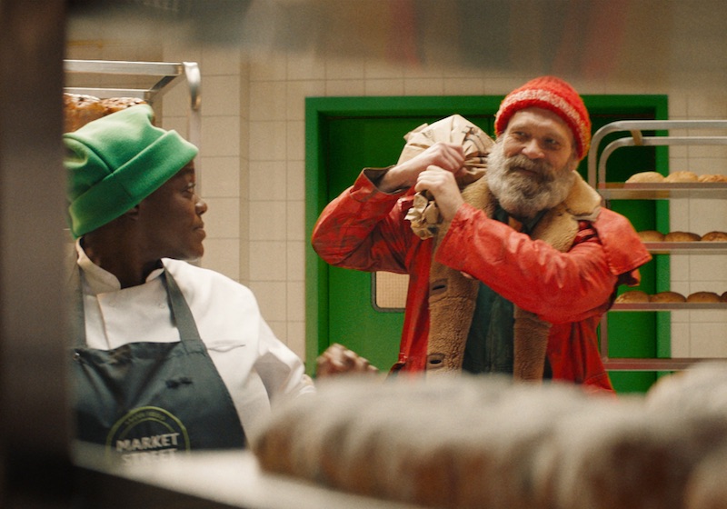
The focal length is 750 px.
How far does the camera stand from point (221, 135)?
3.71 meters

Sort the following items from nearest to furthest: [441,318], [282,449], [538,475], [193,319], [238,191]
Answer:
[538,475]
[282,449]
[193,319]
[441,318]
[238,191]

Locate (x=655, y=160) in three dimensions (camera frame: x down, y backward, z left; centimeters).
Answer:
(-47, -376, -146)

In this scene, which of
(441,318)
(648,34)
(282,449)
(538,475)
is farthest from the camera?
(441,318)

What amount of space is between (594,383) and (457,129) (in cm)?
51

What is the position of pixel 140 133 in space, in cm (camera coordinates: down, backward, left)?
(-15, -96, 28)

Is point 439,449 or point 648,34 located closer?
point 439,449

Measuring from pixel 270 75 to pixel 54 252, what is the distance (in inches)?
143

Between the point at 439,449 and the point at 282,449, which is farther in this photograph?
the point at 282,449

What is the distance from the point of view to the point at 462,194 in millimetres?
1384

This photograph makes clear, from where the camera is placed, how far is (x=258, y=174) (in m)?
3.83

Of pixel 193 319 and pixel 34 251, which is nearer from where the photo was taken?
pixel 34 251

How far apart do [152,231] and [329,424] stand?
33.0 inches

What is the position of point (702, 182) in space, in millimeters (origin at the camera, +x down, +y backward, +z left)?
(-262, -2727, -1227)

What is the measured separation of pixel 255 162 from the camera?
384cm

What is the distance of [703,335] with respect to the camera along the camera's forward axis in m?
3.64

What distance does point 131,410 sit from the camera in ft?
3.06

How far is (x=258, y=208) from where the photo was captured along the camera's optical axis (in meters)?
3.82

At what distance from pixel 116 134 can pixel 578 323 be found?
0.79 m

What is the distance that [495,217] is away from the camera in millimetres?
1369

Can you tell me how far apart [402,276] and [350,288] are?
11.0 inches

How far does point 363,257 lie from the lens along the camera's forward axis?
1.48 meters

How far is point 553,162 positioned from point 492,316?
300 millimetres
